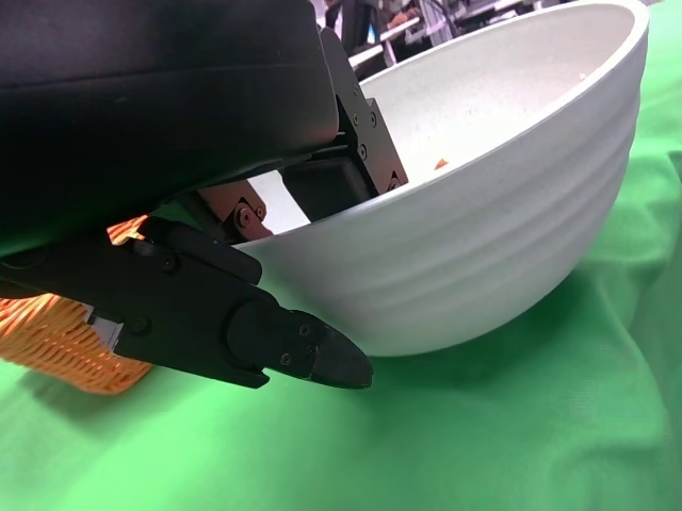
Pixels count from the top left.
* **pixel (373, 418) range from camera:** 17 cm.
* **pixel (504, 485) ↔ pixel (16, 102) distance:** 15 cm.
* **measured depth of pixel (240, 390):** 22 cm.
